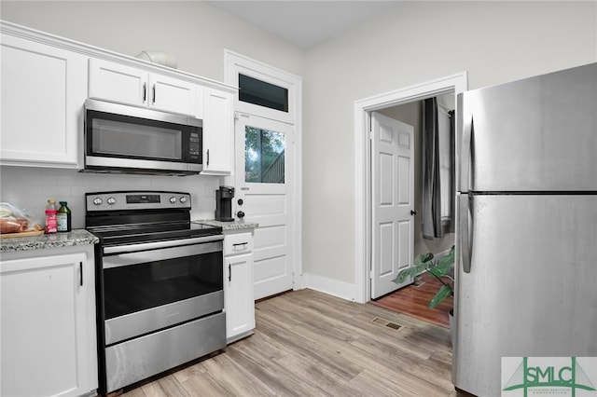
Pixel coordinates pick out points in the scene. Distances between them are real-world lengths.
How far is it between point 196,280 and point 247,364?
2.18 feet

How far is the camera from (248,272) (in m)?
2.35

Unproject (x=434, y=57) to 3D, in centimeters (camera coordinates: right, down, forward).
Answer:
(119, -124, 262)

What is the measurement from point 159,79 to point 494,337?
260cm

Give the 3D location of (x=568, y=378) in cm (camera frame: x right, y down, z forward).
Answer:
(119, 79, 131)

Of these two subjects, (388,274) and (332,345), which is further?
(388,274)

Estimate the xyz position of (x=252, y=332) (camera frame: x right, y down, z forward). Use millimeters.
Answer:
(-376, 1089, 2434)

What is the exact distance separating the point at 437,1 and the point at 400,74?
2.05ft

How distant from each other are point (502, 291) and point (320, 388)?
3.72 ft

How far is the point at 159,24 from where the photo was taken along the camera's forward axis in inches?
98.7

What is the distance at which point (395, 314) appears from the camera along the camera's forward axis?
2873mm

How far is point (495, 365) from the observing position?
4.84 feet

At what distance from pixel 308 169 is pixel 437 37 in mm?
1850

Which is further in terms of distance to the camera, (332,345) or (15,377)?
(332,345)

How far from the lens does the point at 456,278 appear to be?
5.36ft

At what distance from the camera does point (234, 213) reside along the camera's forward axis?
304 centimetres

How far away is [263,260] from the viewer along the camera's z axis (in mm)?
3293

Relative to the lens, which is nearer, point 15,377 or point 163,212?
point 15,377

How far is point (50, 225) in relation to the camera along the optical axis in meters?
1.82

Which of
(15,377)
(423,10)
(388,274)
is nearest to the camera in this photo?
(15,377)

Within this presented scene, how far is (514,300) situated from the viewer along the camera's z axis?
56.1 inches

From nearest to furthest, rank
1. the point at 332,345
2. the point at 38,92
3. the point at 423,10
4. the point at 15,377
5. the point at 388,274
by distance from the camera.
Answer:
the point at 15,377
the point at 38,92
the point at 332,345
the point at 423,10
the point at 388,274

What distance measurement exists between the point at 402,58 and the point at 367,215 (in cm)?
157
